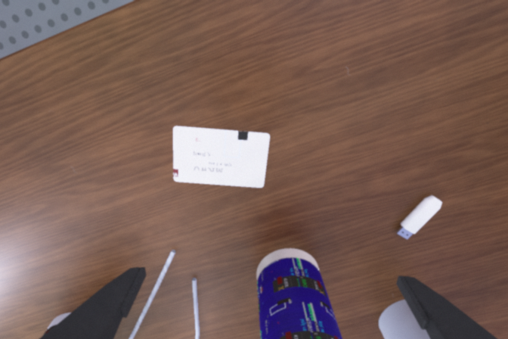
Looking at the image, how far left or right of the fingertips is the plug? 15.4 centimeters to the right
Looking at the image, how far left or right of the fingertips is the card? 3.9 centimeters to the left
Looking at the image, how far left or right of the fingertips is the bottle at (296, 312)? 3.0 centimeters to the right
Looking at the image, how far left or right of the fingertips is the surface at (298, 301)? 3.3 centimeters to the right
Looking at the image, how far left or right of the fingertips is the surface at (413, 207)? 15.1 centimeters to the right
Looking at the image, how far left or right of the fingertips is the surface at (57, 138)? 18.4 centimeters to the left
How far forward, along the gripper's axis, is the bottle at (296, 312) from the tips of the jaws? 8.6 centimeters
